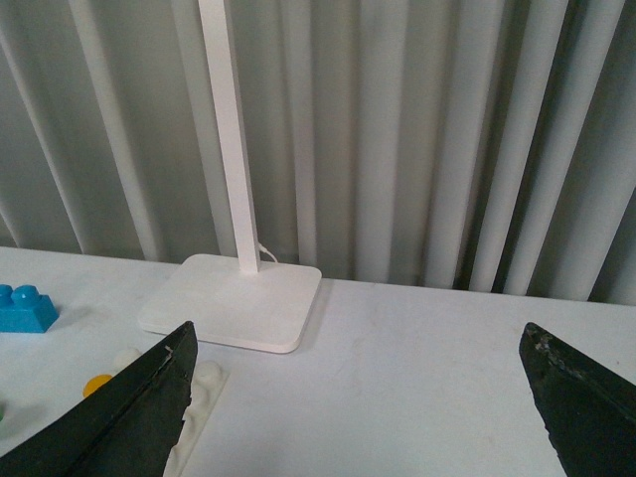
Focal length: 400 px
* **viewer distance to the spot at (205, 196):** 62.5 centimetres.
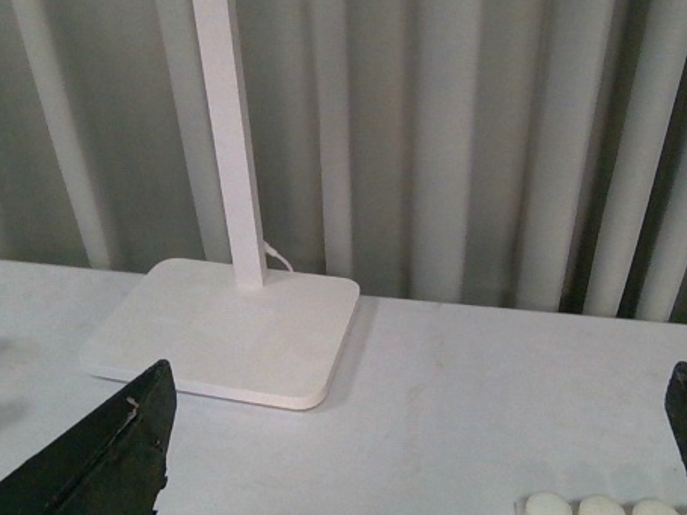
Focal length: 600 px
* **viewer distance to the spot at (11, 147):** 64.8 centimetres.
